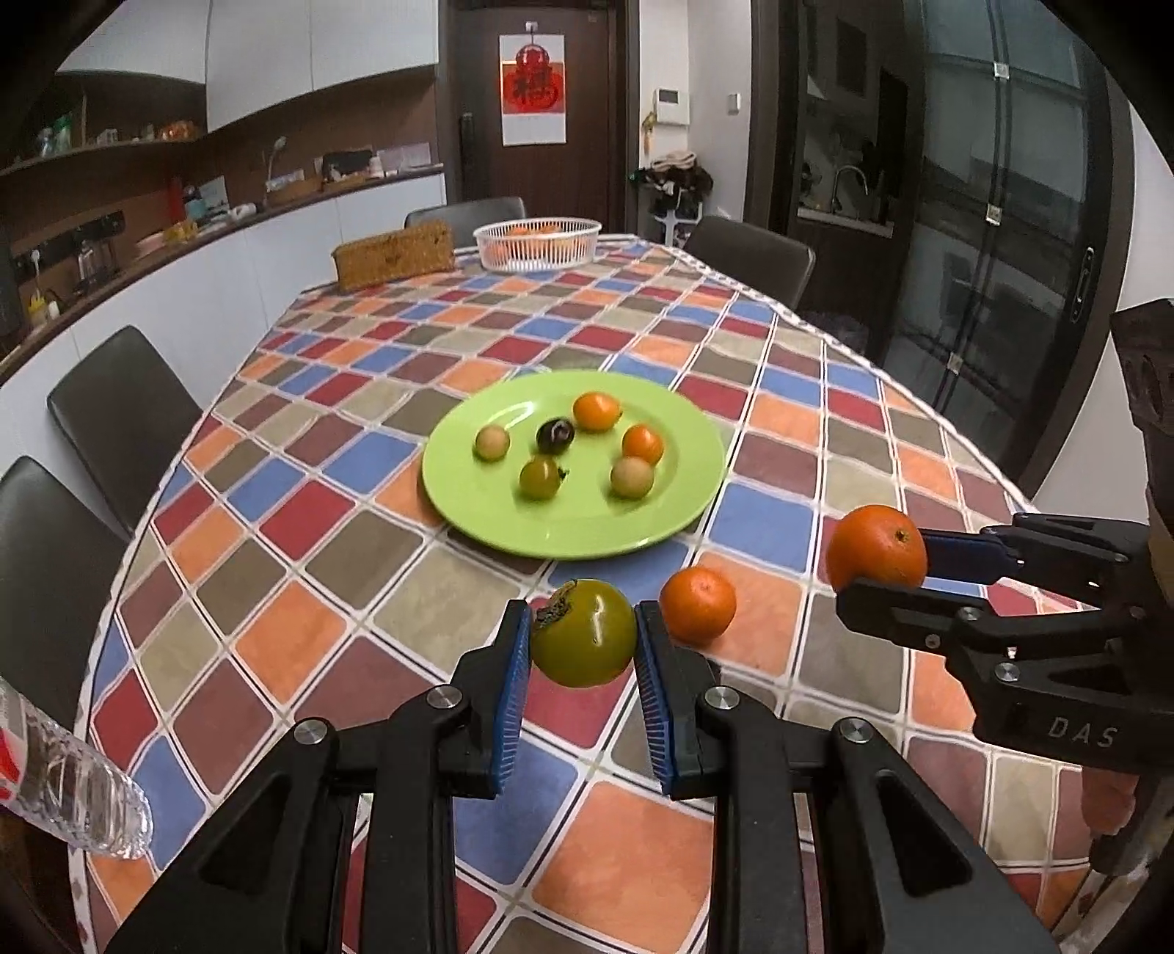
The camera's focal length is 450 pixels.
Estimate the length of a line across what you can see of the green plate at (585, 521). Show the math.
Physical span ~ 21.5 cm
Edges: (422, 464), (724, 464)
Span in the image = 724 - 422 = 302 px
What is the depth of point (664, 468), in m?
0.322
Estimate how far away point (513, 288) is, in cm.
69.1
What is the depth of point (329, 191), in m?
1.332
